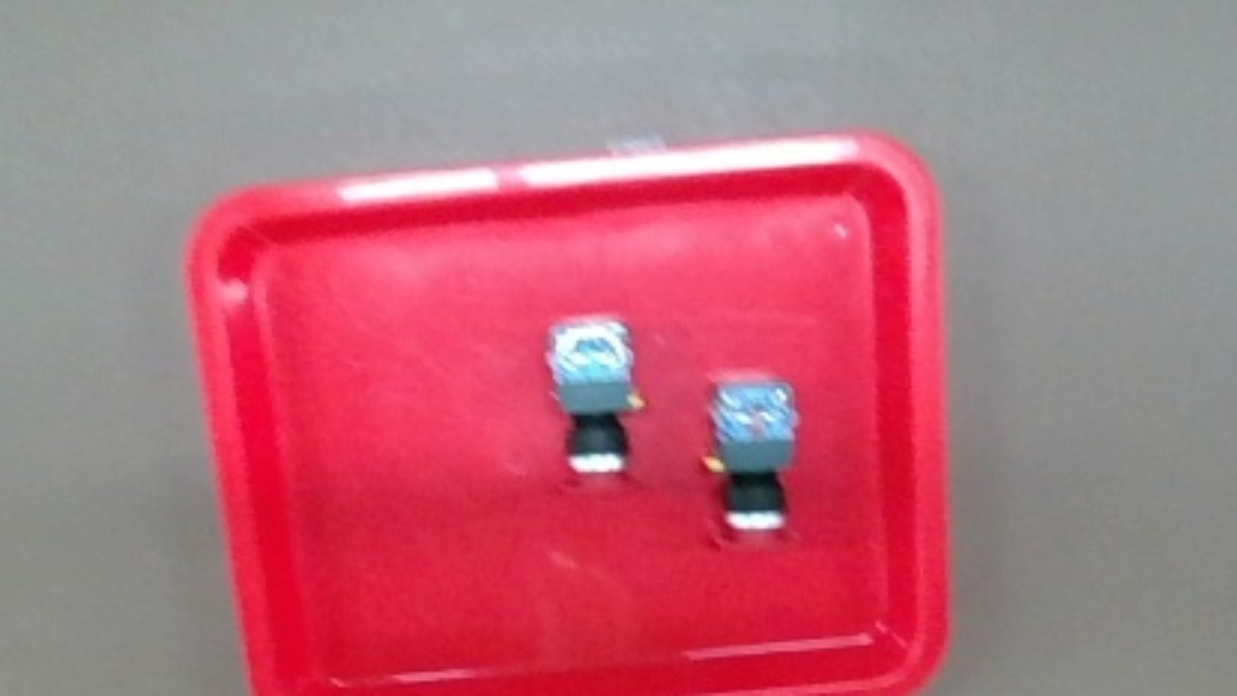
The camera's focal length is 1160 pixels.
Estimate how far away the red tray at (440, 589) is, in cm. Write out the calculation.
Actual size ≈ 33.0 cm
Edges: (219, 477), (940, 412)
Apparent size = √((940 − 219)² + (477 − 412)²) = 724 px
Distance = focal length × actual size ÷ apparent size = 1160 × 33.0 ÷ 724 = 52.9 cm
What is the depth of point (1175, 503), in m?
0.56
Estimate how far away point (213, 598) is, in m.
0.57
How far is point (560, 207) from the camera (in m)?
0.53
